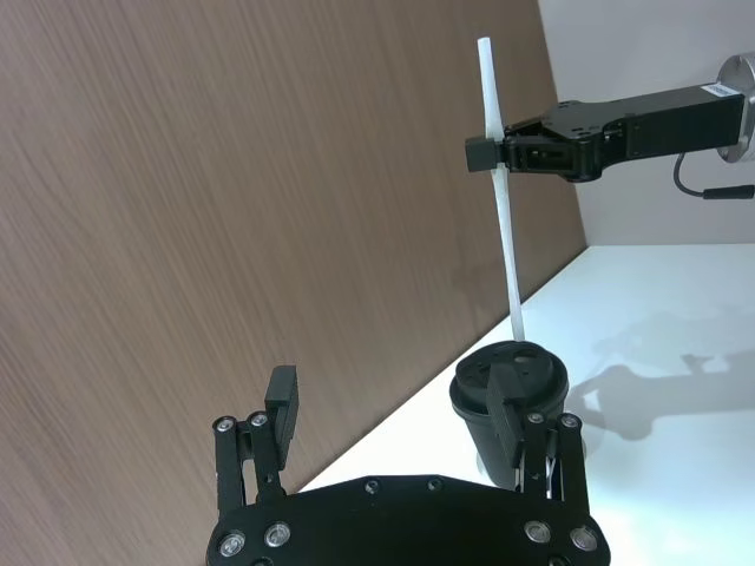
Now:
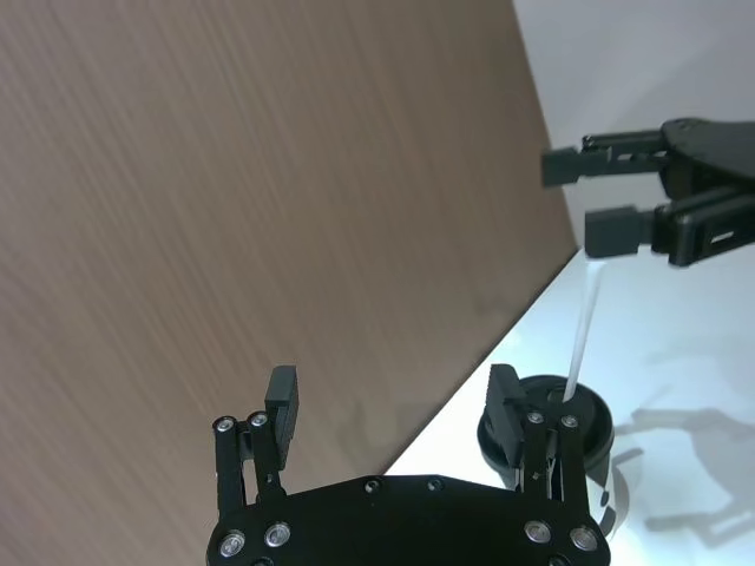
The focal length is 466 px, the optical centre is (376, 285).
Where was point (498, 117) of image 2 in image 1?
[514, 111]
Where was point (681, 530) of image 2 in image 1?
[627, 491]
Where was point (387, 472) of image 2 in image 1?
[375, 429]
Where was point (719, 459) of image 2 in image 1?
[675, 435]
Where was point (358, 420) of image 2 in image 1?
[351, 378]
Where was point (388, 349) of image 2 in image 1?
[386, 317]
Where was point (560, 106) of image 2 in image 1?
hidden
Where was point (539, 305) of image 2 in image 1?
[540, 295]
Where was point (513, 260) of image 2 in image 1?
[518, 249]
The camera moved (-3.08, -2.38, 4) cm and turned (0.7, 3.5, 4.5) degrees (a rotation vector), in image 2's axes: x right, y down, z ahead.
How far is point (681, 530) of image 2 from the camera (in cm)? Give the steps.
Match in image 1: (627, 491)
Lens distortion: small
With the camera's turn undone = (627, 491) rotated by (-0.7, -3.5, -4.5) degrees = (608, 473)
Parallax in x = 608 - 681 = -73 px
Pixels from centre = 608 - 376 = 232 px
Depth = (focal length · move right - pixels from centre · move ahead) / parallax = (466 · (-3.08) - 232 · 4) / (-73) = (-1435.28 - 928) / (-73) = -2363.28 / (-73) = 32.4 cm
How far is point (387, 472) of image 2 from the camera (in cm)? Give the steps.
Match in image 1: (375, 429)
Lens distortion: small
With the camera's turn undone = (375, 429) rotated by (-0.7, -3.5, -4.5) degrees = (358, 436)
Parallax in y = 436 - 472 = -36 px
Pixels from centre = 436 - 285 = 151 px
Depth = (focal length · move down - pixels from centre · move ahead) / parallax = (466 · (-2.38) - 151 · 4) / (-36) = (-1109.08 - 604) / (-36) = -1713.08 / (-36) = 47.6 cm
